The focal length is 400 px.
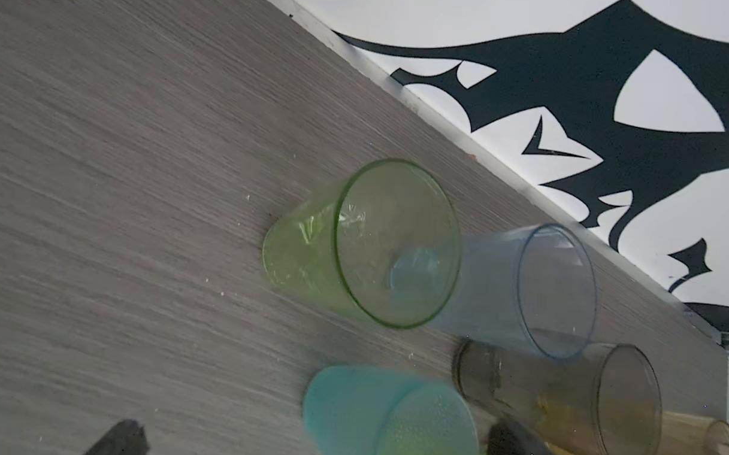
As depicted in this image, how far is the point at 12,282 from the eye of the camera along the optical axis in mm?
221

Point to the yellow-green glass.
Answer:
(360,244)

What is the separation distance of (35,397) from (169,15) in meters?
0.266

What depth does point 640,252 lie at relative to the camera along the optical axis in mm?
633

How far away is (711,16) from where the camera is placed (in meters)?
0.319

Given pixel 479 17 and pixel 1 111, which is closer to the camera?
pixel 1 111

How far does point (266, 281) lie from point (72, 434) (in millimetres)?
156

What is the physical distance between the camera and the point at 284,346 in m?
0.317

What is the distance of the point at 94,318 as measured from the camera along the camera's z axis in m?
0.244

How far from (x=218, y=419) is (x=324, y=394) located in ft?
0.260

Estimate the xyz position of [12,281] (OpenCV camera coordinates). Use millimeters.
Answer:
(-217, 31, 221)

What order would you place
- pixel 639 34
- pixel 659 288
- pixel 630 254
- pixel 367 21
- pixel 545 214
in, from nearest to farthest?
pixel 639 34, pixel 367 21, pixel 545 214, pixel 630 254, pixel 659 288

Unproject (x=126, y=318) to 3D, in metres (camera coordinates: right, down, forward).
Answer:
(-0.161, 0.057, 0.255)

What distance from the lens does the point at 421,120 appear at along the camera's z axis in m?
0.430

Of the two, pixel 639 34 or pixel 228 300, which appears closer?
pixel 228 300

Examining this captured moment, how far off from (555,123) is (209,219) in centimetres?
36.4

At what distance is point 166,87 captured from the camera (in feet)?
0.937

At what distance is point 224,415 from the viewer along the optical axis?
28.5 centimetres
